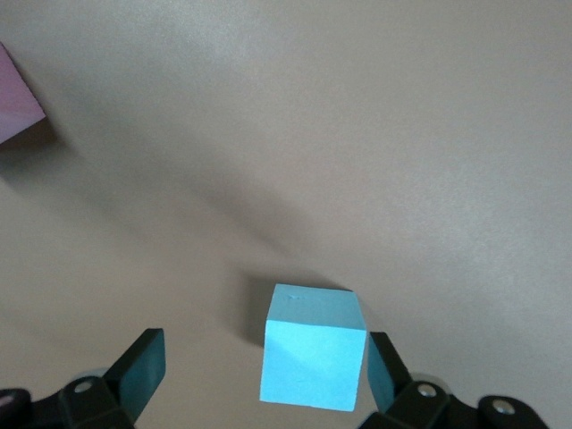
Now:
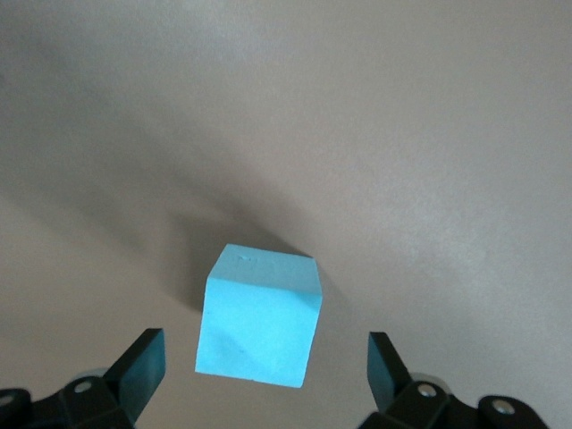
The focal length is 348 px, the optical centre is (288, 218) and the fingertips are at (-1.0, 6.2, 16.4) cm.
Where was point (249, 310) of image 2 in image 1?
[302, 345]
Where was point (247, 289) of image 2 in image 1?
[299, 326]
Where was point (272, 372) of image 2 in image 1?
[326, 398]
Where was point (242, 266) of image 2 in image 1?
[293, 306]
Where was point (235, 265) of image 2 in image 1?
[286, 305]
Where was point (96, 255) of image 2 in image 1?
[168, 303]
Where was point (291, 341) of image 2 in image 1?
[341, 370]
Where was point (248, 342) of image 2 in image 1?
[304, 373]
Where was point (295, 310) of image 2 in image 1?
[342, 342]
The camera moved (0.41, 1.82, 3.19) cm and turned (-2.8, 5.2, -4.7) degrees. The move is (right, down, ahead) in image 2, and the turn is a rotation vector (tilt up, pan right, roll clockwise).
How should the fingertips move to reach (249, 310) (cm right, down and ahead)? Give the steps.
Match in image 1: (302, 345)
Lens distortion: small
Corrected for the turn = (302, 345) rotated by (2.8, -5.2, 4.7) degrees = (261, 326)
Shift in y = 326 - 310 = 16 px
Pixels from centre = 326 - 218 = 108 px
Depth = (focal length × move down - pixels from centre × move ahead) / shift = (348 × 1.82 - 108 × 3.19) / 16 = (633.36 - 344.52) / 16 = 288.84 / 16 = 18.1 cm
Right of the camera = (x - centre x) × depth / focal length = (249 - 288) × 18.1 / 348 = -2.0 cm
Down from the camera = (y - centre y) × depth / focal length = (310 - 218) × 18.1 / 348 = 4.8 cm
From the fingertips = (right, down, depth) - fingertips = (-2.0, 4.8, 18.1) - (-1.0, 6.2, 16.4) = (-1.0, -1.4, 1.7) cm
Between the fingers? no
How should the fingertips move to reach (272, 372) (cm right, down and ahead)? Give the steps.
Match in image 1: (326, 398)
Lens distortion: small
Corrected for the turn = (326, 398) rotated by (2.8, -5.2, 4.7) degrees = (280, 377)
Shift in x = 280 - 272 = 8 px, too small to triangulate
Depth ≈ 19.0 cm
Right of the camera = (x - centre x) × depth / focal length = (272 - 288) × 19.0 / 348 = -0.9 cm
Down from the camera = (y - centre y) × depth / focal length = (372 - 218) × 19.0 / 348 = 8.4 cm
From the fingertips = (right, down, depth) - fingertips = (-0.9, 8.4, 19.0) - (-1.0, 6.2, 16.4) = (0.1, 2.2, 2.6) cm
Between the fingers? no
